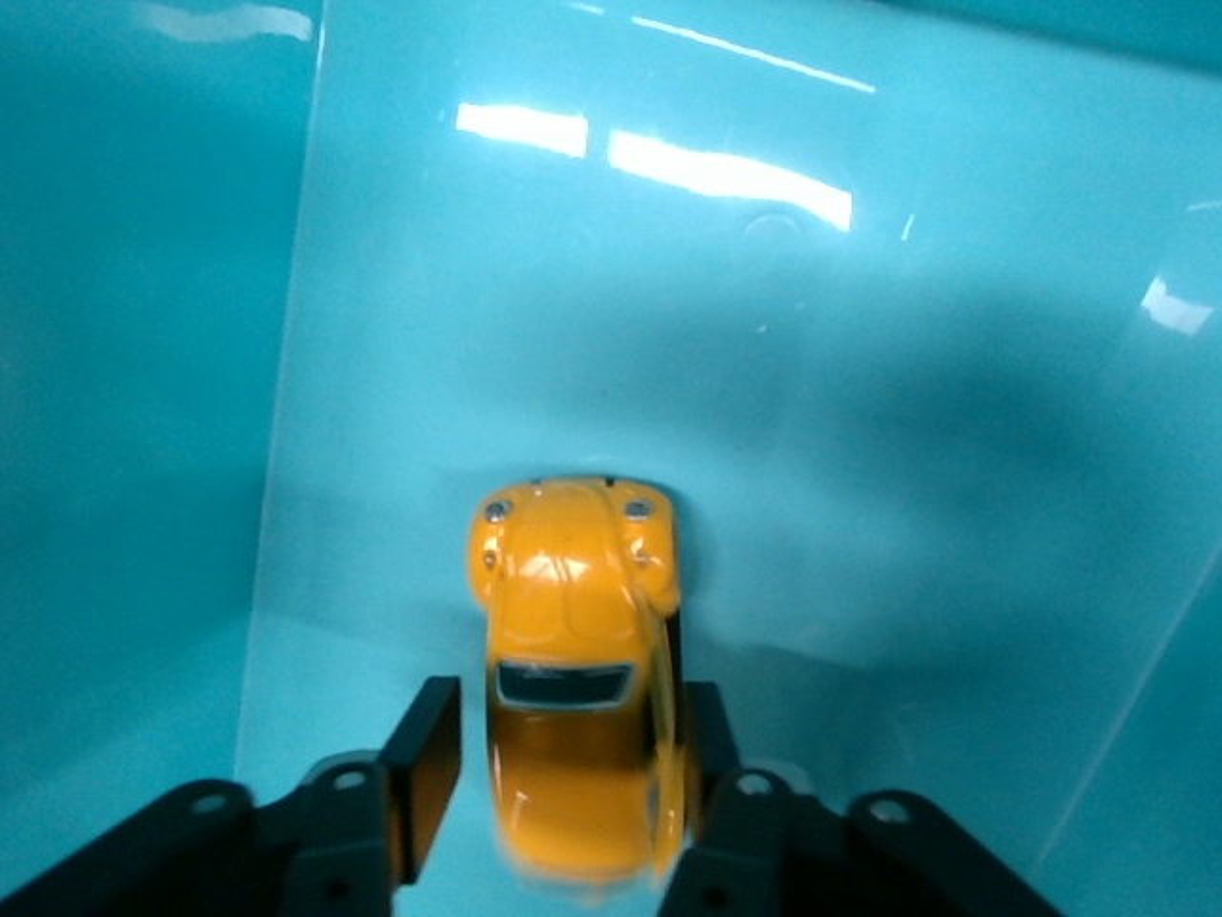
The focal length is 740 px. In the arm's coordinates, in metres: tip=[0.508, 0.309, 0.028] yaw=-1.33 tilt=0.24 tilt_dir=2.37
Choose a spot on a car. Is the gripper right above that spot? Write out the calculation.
Car: pixel (571, 667)
Spot straight below the gripper: (570, 746)
Gap right in the picture ≈ 0.004 m
Gap up in the picture ≈ 0.025 m
Picture right, in the arm's axes = (cos(yaw), sin(yaw)) = (cos(-1.33), sin(-1.33)) = (0.238, -0.971)
Picture up, in the arm's axes = (-sin(yaw), cos(yaw)) = (0.971, 0.238)
Move = gap right × picture right + gap up × picture up = 0.004 × (0.238, -0.971) + 0.025 × (0.971, 0.238) = (0.025, 0.002) m
New position = tip + move = (0.508, 0.309) + (0.025, 0.002) = (0.533, 0.311) m
Length of the move = √(0.025² + 0.002²) = 0.025 m
Lined up (within 0.02 m)? 0.025 ≥ 0.02, so no
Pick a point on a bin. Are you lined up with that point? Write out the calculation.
Bin: pixel (153, 381)
Spot straight below the gripper: (570, 746)
Gap right in the picture ≈ -0.083 m
Gap up in the picture ≈ 0.082 m
Picture right, in the arm's axes = (cos(yaw), sin(yaw)) = (cos(-1.33), sin(-1.33)) = (0.238, -0.971)
Picture up, in the arm's axes = (-sin(yaw), cos(yaw)) = (0.971, 0.238)
Move = gap right × picture right + gap up × picture up = -0.083 × (0.238, -0.971) + 0.082 × (0.971, 0.238) = (0.060, 0.100) m
New position = tip + move = (0.508, 0.309) + (0.060, 0.100) = (0.568, 0.409) m
Length of the move = √(0.060² + 0.100²) = 0.117 m
Lined up (within 0.02 m)? 0.117 ≥ 0.02, so no
